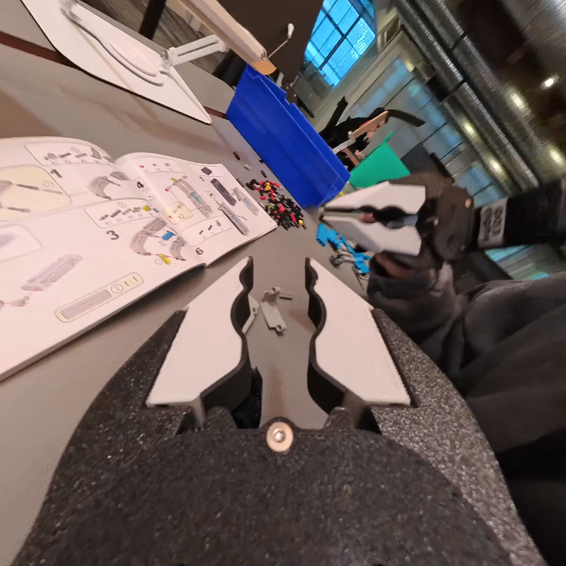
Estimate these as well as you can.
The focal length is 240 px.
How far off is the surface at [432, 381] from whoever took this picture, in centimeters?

6.8

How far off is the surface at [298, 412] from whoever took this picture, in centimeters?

21.4

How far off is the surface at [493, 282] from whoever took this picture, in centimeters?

39.7

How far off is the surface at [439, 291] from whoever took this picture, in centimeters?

33.5

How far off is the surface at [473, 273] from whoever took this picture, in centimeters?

126.5

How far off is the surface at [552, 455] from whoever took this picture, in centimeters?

18.0

